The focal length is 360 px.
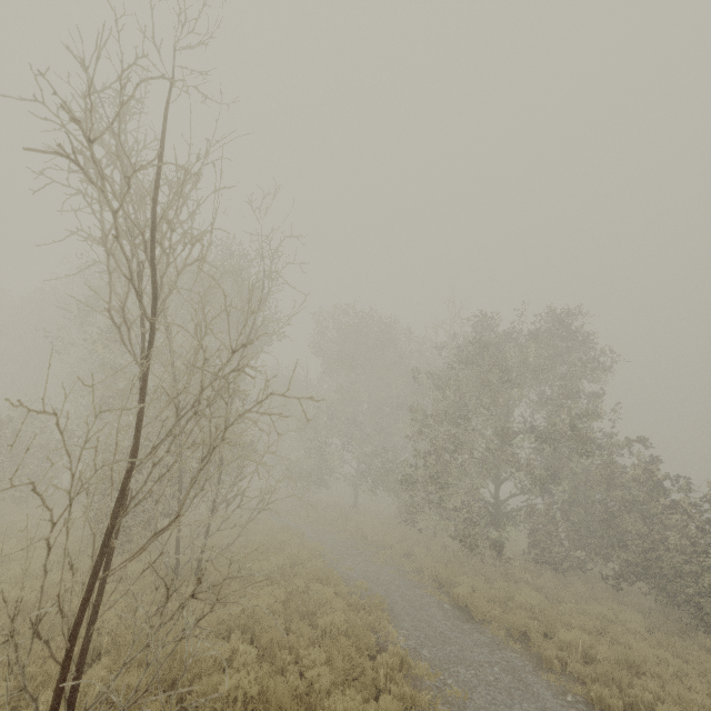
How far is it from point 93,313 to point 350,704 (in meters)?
17.8

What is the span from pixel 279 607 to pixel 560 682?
661 cm

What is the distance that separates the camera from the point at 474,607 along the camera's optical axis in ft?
35.4

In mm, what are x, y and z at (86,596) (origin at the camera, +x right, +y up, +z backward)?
(-2818, -2516, -3719)

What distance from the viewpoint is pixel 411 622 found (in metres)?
9.96

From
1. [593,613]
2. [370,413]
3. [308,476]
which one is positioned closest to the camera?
[593,613]

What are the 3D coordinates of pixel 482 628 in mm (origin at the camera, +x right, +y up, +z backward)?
(3662, -7852, -10234)

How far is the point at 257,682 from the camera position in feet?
19.4

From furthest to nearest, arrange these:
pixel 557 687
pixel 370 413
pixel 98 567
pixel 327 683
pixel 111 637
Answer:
pixel 370 413, pixel 557 687, pixel 111 637, pixel 327 683, pixel 98 567

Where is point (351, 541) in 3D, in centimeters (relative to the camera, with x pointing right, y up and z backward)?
(-21, -985, -1881)

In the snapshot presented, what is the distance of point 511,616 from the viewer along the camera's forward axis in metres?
9.99

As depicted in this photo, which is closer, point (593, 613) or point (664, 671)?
point (664, 671)

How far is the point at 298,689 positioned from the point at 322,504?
75.2 ft

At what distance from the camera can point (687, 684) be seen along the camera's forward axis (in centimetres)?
796

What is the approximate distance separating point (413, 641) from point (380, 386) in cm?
1994

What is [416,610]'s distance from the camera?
1086cm

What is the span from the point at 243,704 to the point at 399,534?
631 inches

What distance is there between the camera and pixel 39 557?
980cm

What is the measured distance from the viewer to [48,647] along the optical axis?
372 cm

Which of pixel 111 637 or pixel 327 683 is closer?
pixel 327 683

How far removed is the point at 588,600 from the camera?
1337cm

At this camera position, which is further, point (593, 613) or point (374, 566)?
point (374, 566)

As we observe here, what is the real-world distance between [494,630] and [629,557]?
7139mm
